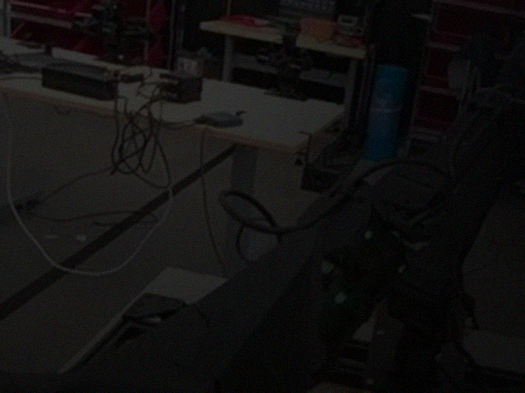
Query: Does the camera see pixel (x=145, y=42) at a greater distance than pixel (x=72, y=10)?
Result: No
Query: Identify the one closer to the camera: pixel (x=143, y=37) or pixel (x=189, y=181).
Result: The closer one is pixel (x=143, y=37).
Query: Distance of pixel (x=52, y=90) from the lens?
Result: That's 2.25 m.
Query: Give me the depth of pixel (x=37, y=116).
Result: The camera is 4.58 m from pixel (x=37, y=116).
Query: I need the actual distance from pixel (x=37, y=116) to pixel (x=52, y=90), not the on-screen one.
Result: Roughly 2.48 m.
